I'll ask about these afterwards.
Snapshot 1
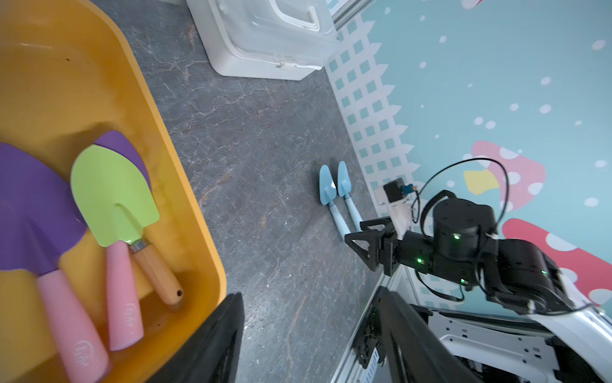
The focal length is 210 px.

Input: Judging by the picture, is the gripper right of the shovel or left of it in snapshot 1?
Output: right
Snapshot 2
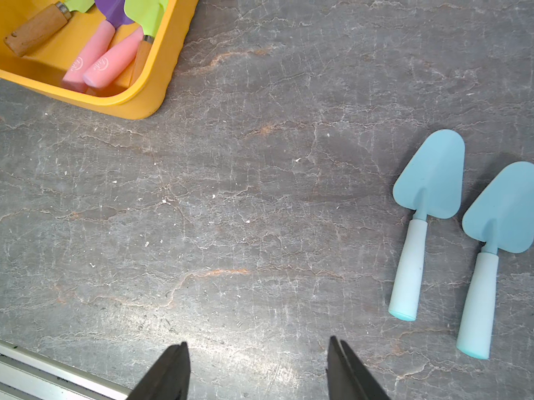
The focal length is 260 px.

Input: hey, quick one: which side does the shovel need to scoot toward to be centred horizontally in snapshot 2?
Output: left
